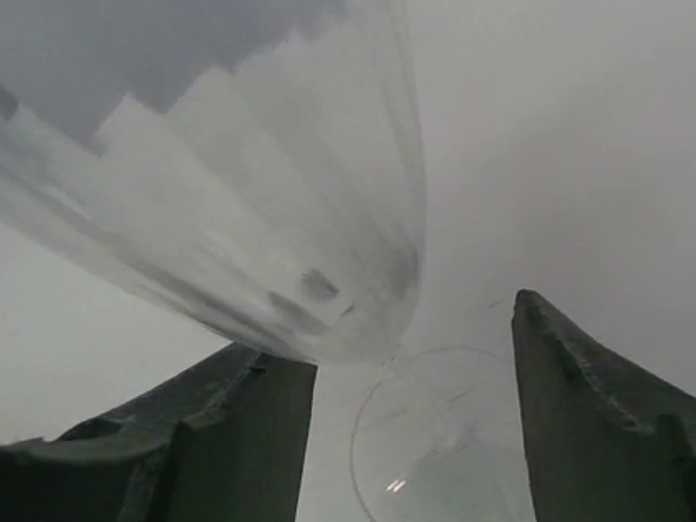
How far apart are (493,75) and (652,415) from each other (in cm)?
20.7

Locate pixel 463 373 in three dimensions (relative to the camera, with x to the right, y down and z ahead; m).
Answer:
(0.035, 0.034, 0.197)

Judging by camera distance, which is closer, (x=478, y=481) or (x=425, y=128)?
(x=478, y=481)

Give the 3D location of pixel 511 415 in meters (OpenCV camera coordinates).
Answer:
(0.047, 0.045, 0.186)

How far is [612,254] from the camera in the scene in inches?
7.89

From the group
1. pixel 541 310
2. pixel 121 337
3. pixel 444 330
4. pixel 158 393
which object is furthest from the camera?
pixel 121 337

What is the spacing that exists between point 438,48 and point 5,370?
0.21 m

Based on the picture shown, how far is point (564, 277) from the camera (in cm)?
20.2

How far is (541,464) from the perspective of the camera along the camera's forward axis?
112 millimetres

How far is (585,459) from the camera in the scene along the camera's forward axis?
8.2cm

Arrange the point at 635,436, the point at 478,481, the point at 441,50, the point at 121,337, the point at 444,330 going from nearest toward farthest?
the point at 635,436, the point at 478,481, the point at 444,330, the point at 121,337, the point at 441,50

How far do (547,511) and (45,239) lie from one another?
0.804 feet

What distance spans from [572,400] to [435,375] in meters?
0.11

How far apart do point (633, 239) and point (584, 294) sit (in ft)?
0.08

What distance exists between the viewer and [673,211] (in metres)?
0.20

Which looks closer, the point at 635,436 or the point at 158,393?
the point at 635,436

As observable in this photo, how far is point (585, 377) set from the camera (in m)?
0.09

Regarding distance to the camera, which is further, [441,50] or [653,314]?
[441,50]

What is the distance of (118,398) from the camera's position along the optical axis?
0.770ft

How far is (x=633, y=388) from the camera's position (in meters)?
0.09

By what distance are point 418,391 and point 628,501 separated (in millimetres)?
135

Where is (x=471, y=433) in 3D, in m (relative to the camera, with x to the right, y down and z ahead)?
(0.036, 0.050, 0.187)

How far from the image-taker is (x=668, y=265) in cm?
19.2
